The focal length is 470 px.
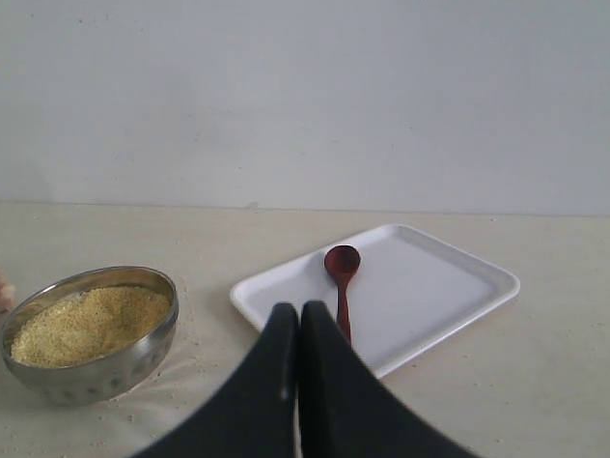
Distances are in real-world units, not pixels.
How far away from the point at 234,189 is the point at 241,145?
0.243 feet

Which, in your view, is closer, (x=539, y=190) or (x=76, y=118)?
(x=539, y=190)

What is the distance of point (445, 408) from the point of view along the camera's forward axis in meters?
0.375

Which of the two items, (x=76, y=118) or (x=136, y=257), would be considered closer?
(x=136, y=257)

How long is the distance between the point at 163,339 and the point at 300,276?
19.3 centimetres

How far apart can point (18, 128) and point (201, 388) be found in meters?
0.575

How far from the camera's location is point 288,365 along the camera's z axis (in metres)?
0.088

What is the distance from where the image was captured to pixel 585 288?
0.499 meters

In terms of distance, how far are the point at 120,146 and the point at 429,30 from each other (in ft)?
1.556

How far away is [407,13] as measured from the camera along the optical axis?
0.558 m

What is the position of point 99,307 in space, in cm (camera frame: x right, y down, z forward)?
(-18.8, 7.2, 44.3)

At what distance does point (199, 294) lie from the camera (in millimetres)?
532

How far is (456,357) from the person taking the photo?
1.383 ft

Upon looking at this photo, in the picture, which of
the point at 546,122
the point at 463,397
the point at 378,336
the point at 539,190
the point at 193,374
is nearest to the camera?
the point at 463,397

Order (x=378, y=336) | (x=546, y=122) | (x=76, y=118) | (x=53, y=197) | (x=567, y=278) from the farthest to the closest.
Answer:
(x=53, y=197) → (x=76, y=118) → (x=546, y=122) → (x=567, y=278) → (x=378, y=336)

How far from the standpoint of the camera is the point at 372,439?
66 millimetres

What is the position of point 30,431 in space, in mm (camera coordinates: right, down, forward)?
(-213, 157, 378)

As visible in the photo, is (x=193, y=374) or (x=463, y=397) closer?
(x=463, y=397)

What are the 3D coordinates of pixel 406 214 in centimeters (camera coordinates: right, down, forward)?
(14.5, -2.0, 67.9)

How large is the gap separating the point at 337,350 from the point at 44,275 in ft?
1.945

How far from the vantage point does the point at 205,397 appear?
398 millimetres

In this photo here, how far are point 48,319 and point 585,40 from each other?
626 millimetres

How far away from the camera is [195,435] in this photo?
0.215 ft
